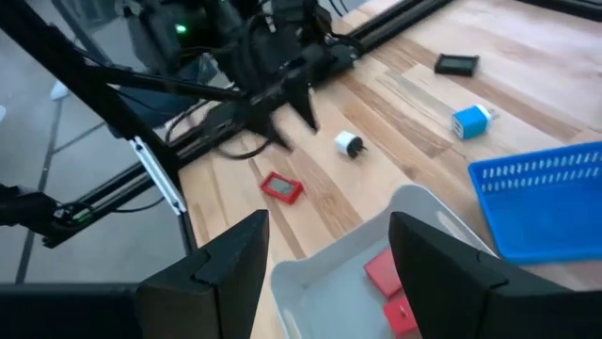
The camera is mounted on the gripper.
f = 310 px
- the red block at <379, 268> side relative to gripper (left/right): right
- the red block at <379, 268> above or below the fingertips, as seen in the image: below
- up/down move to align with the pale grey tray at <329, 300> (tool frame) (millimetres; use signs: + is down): 214
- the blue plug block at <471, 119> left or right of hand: right
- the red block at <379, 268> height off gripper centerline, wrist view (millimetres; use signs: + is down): 167
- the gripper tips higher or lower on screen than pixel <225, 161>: lower
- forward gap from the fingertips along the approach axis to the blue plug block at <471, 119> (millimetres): 319
